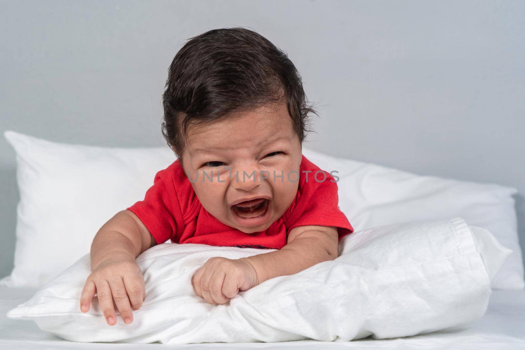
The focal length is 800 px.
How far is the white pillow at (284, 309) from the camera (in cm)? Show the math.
Edges: (6, 315), (496, 271)
True size ≈ 31.2 cm
Apparent size = √((496 − 6)² + (315 − 271)²) = 492 px
Distance = focal length × true size / apparent size = 800 × 31.2 / 492 = 50.7 cm
